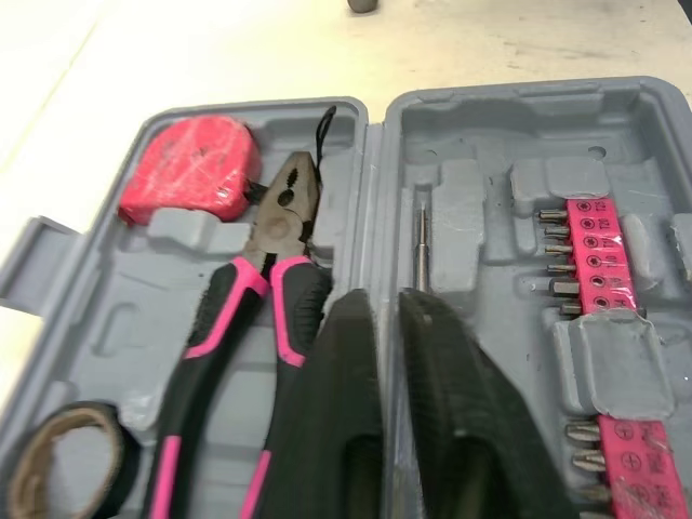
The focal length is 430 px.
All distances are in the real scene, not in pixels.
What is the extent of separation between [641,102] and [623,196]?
4.6 cm

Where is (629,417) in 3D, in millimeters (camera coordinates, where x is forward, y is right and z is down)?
(119, 79, 44)

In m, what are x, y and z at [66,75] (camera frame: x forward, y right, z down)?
(0.295, -0.197, -0.130)

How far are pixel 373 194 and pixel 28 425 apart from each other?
0.497 feet

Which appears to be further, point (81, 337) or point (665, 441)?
point (81, 337)

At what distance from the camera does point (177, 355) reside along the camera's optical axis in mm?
153

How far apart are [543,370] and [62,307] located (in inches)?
7.08

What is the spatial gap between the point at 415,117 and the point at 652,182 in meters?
0.099

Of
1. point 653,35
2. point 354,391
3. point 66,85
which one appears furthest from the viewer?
point 66,85

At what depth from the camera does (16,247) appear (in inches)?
6.54

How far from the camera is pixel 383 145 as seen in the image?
184 mm

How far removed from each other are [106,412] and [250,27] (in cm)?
25.1

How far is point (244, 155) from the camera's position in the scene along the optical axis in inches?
7.73

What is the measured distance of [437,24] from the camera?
0.828ft

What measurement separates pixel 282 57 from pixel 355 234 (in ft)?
0.508

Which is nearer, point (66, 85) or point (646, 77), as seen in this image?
point (646, 77)

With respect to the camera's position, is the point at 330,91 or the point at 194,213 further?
the point at 330,91

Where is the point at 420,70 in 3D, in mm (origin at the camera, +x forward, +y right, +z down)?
(233, 40, -105)

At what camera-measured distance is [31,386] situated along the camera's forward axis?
0.506 ft

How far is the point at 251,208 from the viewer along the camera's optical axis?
198 mm

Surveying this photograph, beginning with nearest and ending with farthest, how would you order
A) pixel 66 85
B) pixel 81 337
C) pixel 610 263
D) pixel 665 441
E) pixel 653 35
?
pixel 665 441
pixel 610 263
pixel 81 337
pixel 653 35
pixel 66 85

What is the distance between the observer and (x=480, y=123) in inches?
7.60

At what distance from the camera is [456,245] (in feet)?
0.512
